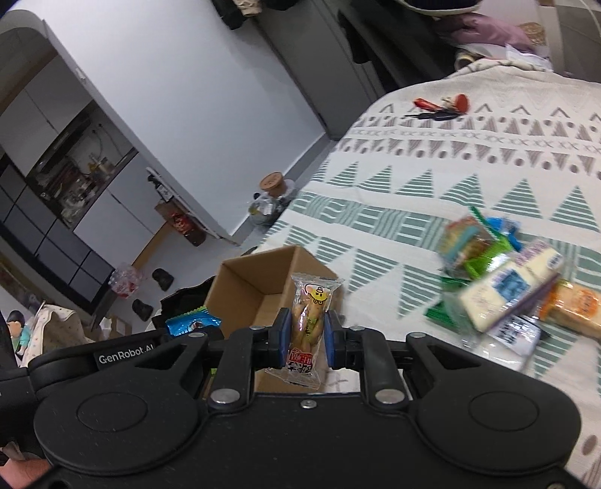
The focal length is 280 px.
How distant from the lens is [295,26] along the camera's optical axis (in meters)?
1.12

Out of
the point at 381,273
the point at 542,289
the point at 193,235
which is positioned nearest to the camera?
the point at 542,289

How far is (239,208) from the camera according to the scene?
148.2 cm

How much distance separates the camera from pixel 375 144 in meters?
0.54

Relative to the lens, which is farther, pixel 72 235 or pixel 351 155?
pixel 72 235

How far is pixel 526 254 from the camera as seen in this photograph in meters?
0.20

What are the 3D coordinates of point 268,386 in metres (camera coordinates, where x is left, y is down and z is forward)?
(0.034, 0.119, 0.218)

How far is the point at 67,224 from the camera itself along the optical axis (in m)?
1.88

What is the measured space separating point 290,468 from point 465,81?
69.1 centimetres

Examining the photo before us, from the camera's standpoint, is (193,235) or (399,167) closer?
(399,167)

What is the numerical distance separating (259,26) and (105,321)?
2082 millimetres

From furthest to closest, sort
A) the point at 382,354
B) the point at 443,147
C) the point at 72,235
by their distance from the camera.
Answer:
1. the point at 72,235
2. the point at 443,147
3. the point at 382,354

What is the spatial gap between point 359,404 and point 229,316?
0.35 meters

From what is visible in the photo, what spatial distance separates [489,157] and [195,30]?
146.7cm

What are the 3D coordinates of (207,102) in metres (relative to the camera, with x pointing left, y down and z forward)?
(0.509, -0.730, 1.216)

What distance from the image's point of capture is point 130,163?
6.523 ft

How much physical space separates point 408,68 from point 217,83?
39.61 inches

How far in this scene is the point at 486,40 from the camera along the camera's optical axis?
0.49 metres

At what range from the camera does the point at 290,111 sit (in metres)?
1.53

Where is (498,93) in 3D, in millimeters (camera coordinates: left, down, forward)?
(-396, -320, 418)

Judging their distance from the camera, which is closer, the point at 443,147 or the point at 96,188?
the point at 443,147

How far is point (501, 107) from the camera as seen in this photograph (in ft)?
1.31

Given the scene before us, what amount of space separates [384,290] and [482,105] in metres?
0.44
